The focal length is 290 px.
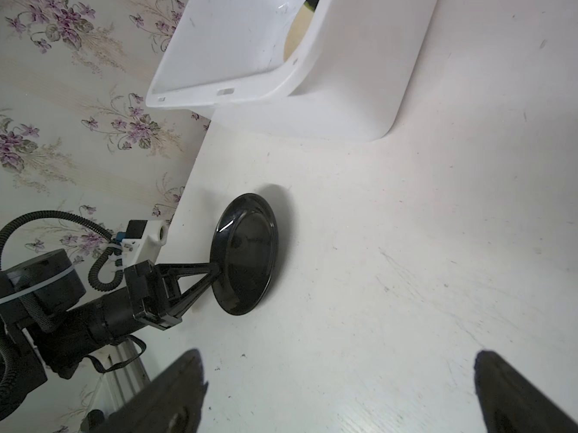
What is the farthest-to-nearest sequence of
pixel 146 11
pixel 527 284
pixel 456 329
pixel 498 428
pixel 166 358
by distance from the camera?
1. pixel 146 11
2. pixel 166 358
3. pixel 456 329
4. pixel 527 284
5. pixel 498 428

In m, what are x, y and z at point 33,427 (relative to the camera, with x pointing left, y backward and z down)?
(0.482, -0.679, 0.379)

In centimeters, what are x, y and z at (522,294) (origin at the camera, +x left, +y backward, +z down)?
(-16.0, -17.8, 5.1)

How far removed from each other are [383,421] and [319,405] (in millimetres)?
68

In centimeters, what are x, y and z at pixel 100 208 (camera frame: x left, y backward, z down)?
(37.5, -66.9, -1.8)

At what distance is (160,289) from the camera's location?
41.5 cm

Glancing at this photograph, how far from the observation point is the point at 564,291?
161 mm

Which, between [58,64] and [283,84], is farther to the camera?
[58,64]

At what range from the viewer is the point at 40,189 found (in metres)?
0.614

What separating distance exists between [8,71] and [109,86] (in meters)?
0.134

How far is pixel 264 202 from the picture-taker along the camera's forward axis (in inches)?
15.90

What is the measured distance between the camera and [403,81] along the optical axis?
0.279 m

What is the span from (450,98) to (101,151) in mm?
658

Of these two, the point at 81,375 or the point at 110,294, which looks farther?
the point at 81,375

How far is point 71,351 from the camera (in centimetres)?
40.3

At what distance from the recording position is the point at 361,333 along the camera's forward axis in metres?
0.265

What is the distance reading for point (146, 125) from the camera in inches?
26.85

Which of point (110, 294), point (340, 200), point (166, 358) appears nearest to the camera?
point (340, 200)

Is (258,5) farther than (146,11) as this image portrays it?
No

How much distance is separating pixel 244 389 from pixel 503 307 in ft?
0.976

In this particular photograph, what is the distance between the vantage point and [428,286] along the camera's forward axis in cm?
22.8

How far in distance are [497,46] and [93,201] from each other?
28.58 inches

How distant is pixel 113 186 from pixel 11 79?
21.8 centimetres
